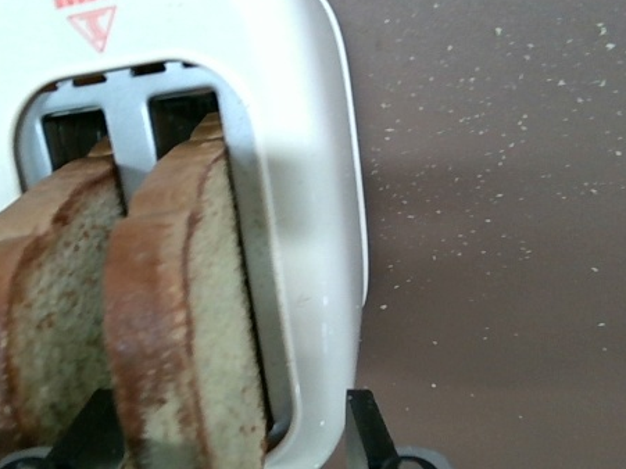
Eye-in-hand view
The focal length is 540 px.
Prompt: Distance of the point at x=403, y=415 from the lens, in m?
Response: About 0.379 meters

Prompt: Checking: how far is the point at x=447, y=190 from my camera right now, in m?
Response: About 0.332 meters

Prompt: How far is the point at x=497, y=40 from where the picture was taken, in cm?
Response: About 30.6 centimeters

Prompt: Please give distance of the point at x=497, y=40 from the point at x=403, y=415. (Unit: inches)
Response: About 9.7 inches

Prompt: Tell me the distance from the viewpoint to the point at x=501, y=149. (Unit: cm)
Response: About 32.2 centimeters

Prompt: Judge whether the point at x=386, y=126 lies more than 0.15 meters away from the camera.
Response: Yes

